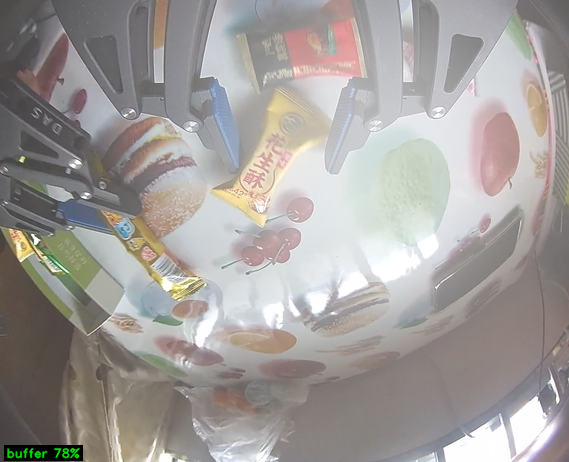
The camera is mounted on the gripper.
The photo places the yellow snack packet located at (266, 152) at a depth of 11 cm.
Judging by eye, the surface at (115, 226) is 12 cm from the camera.
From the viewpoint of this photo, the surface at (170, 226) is 15 cm away.
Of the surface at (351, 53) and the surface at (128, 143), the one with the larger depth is the surface at (128, 143).
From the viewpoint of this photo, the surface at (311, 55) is 9 cm away.
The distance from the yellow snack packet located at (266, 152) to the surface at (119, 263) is 18 cm.
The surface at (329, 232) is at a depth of 15 cm.
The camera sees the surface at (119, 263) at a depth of 16 cm.
